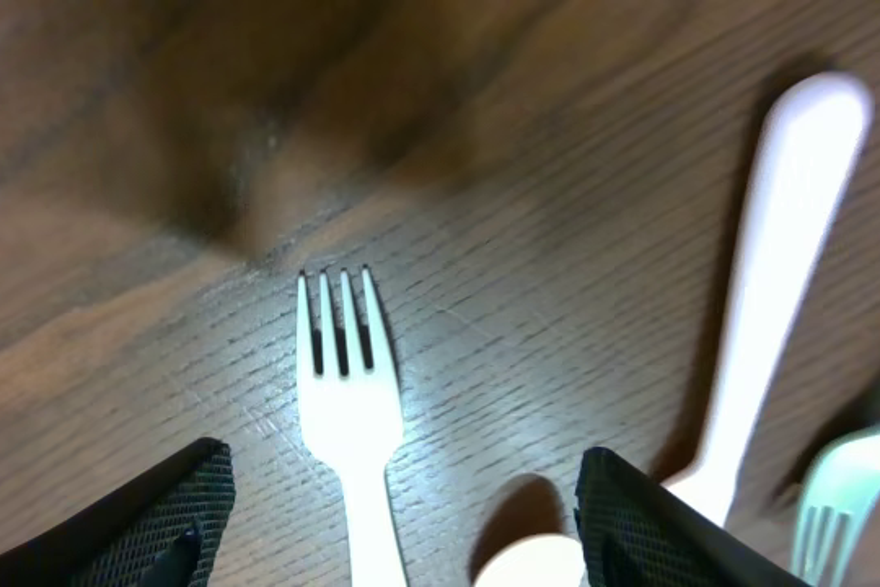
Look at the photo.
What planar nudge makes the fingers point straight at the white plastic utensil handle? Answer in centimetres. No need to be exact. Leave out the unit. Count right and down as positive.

[10, -1]

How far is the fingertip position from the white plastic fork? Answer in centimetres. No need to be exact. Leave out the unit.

5

